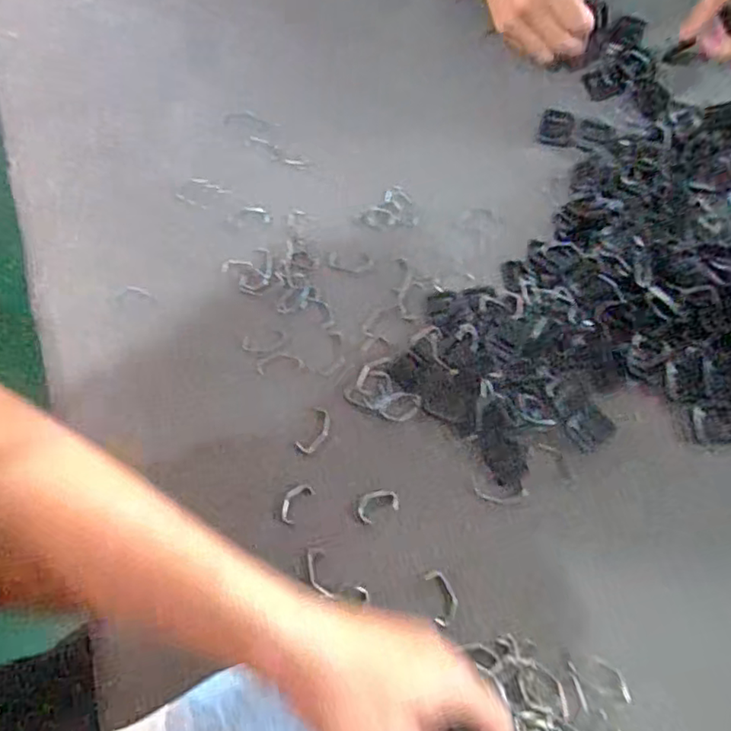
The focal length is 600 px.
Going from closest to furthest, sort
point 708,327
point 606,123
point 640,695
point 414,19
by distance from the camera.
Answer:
point 640,695 → point 708,327 → point 606,123 → point 414,19

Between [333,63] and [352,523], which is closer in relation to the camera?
[352,523]

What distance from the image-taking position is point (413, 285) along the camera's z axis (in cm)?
51.6

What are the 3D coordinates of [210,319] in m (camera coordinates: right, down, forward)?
(-0.133, -0.040, 0.518)

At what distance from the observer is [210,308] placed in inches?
20.50

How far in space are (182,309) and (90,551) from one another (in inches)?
12.35

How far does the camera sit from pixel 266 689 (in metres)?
0.397

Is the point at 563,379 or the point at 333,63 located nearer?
the point at 563,379

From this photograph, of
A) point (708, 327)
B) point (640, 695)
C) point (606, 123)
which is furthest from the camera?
point (606, 123)

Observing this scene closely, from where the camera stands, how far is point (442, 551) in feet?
1.488

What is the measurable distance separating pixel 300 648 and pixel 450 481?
9.46 inches

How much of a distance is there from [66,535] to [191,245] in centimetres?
35.0

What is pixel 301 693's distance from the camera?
24.9cm

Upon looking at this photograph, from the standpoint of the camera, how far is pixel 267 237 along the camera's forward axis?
0.534 m

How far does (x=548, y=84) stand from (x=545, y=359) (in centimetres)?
29.2

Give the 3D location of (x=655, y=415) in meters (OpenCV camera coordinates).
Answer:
(0.230, 0.039, 0.478)

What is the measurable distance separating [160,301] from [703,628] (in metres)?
0.494

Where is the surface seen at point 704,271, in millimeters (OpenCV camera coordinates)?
(277, -77, 493)

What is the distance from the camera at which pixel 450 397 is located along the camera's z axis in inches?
19.00

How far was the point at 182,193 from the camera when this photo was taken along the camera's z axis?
55.9cm

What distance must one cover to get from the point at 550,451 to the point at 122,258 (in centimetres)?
39.8

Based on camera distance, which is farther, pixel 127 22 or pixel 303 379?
pixel 127 22

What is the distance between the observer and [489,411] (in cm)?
47.6
